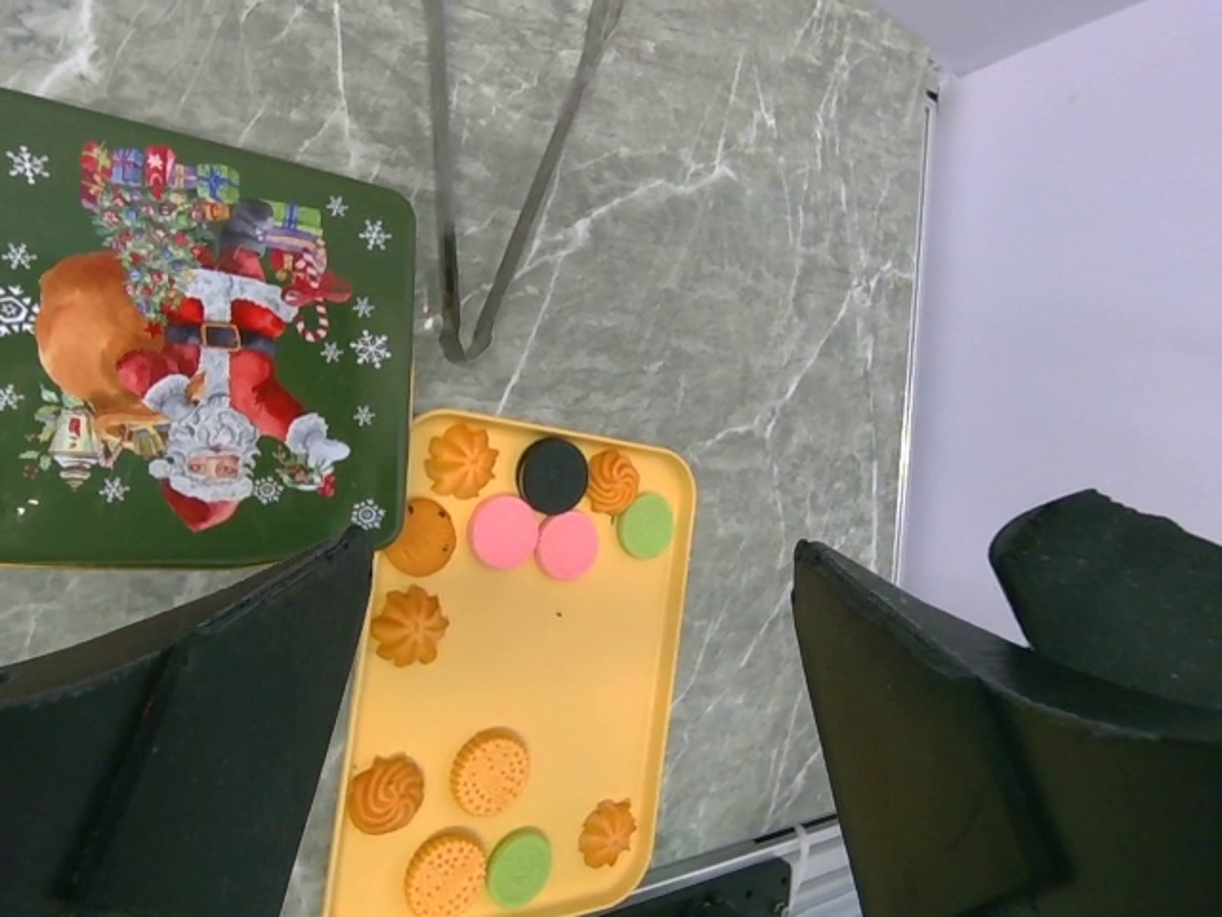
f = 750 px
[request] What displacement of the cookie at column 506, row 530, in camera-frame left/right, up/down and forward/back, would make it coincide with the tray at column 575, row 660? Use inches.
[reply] 1.5 right, then 3.4 down, then 1.5 forward
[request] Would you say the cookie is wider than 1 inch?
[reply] yes
